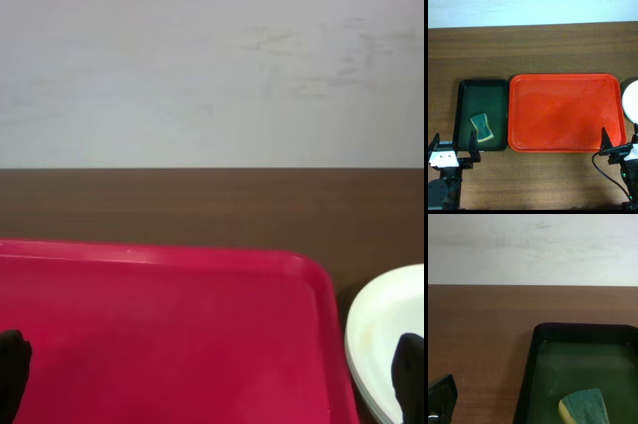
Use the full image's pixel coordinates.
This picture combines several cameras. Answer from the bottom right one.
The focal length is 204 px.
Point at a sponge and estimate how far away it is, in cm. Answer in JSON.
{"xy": [585, 406], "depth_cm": 23.9}
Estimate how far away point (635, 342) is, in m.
0.362
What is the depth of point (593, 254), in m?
0.582
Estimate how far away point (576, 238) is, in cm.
55.9
